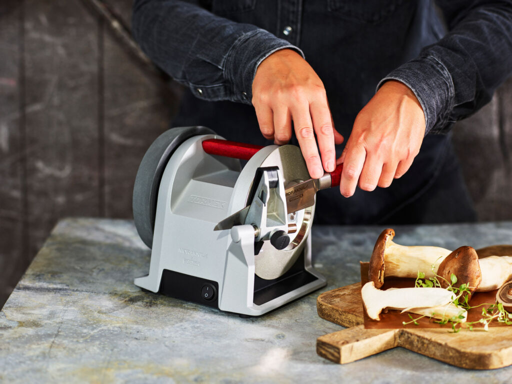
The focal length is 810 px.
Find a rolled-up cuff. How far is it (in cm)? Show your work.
Pixel: (428, 89)
Edges: (410, 61), (448, 128)
Apparent size = √((448 - 410)² + (128 - 61)²) = 77 px
True size ≈ 10.3 cm
Depth = focal length · true size / apparent size = 810 · 10.3 / 77 = 108.4 cm
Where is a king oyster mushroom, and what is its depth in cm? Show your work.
Pixel: (411, 301)
Edges: (362, 297), (466, 312)
Apparent size = √((466 - 362)² + (312 - 297)²) = 105 px
True size ≈ 12.2 cm
Depth = focal length · true size / apparent size = 810 · 12.2 / 105 = 94.1 cm
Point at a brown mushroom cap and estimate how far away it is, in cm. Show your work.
Pixel: (379, 258)
Edges: (375, 287), (388, 228)
Apparent size = √((388 - 375)² + (287 - 228)²) = 60 px
True size ≈ 7.4 cm
Depth = focal length · true size / apparent size = 810 · 7.4 / 60 = 99.9 cm
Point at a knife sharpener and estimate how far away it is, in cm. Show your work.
Pixel: (205, 200)
Edges: (153, 143), (293, 300)
Apparent size = √((293 - 153)² + (300 - 143)²) = 210 px
True size ≈ 26.2 cm
Depth = focal length · true size / apparent size = 810 · 26.2 / 210 = 101.1 cm
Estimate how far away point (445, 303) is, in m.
0.929
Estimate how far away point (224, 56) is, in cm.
113.2
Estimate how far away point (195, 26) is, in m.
1.193
